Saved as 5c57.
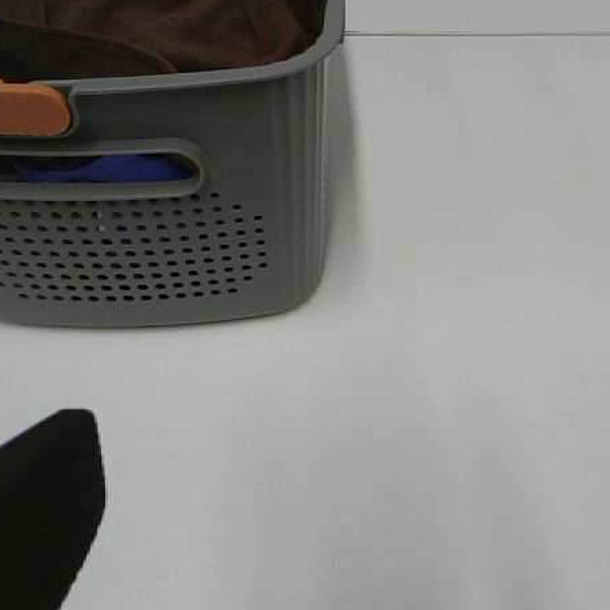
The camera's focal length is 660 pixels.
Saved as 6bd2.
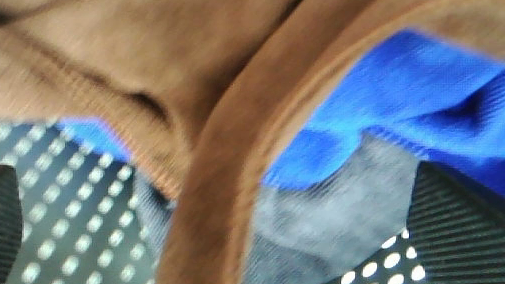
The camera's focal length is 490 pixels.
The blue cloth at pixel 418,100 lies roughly 3.0 inches from the fingertips.
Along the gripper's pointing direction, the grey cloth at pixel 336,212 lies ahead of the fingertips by 2.3 inches.
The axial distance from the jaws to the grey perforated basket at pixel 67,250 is 2.1 inches.
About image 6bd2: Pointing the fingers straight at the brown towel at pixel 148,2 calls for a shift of 0.9 inches left and 1.3 inches up.
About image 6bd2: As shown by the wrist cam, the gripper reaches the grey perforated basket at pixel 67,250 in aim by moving down.
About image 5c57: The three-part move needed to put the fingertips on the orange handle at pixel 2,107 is 6.1 inches left, 1.5 inches up and 7.7 inches forward.
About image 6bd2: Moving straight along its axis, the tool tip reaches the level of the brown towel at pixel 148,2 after 2.6 inches.
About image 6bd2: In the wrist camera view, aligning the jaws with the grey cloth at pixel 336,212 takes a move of 1.9 inches right and 1.9 inches down.
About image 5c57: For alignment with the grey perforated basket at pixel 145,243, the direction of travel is left.
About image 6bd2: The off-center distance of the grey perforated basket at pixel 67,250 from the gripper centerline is 2.2 inches left.
